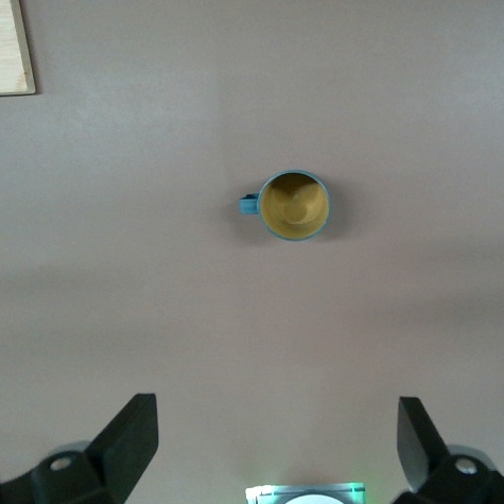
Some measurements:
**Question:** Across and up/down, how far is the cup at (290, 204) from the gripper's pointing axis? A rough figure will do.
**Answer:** It's 1cm left and 8cm up in the gripper's frame.

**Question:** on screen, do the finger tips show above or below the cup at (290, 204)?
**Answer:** In the picture, the finger tips are below the cup at (290, 204).

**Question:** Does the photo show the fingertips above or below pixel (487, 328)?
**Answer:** The fingertips appear below pixel (487, 328) in the photo.

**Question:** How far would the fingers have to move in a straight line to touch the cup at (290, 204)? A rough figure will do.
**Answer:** Looks like 42cm.

